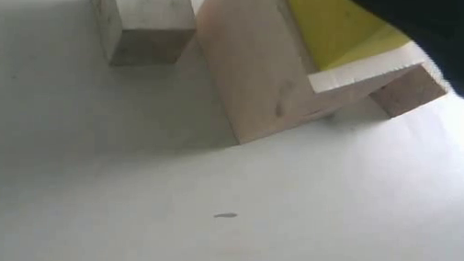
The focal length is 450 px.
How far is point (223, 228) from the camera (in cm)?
25.2
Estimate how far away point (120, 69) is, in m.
0.245
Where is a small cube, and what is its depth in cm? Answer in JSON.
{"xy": [145, 18], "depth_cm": 21.5}
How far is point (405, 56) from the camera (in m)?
0.230
